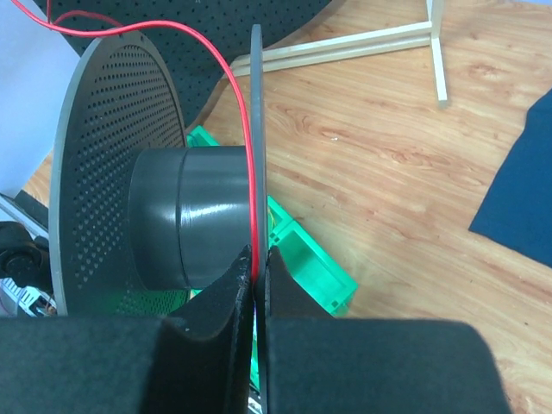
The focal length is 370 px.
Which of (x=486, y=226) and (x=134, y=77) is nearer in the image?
(x=134, y=77)

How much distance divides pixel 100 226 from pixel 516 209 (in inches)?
20.21

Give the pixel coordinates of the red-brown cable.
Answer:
(247, 138)

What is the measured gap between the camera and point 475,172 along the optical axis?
0.52 meters

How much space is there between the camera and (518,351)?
430mm

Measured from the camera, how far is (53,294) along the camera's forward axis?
2.133ft

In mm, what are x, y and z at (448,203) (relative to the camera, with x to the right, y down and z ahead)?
(243, -4, 518)

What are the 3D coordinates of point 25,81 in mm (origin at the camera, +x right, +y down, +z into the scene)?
(-532, -267, 778)

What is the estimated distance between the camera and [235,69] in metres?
0.70

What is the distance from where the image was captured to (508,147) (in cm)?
52.3

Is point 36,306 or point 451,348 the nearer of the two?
point 451,348

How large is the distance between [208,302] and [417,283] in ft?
1.51

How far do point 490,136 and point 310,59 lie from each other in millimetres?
332

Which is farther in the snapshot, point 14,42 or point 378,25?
point 14,42

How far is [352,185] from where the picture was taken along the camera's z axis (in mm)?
573

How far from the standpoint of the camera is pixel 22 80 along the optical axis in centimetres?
77.3

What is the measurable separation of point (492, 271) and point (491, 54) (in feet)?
1.16

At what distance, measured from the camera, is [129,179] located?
0.17m
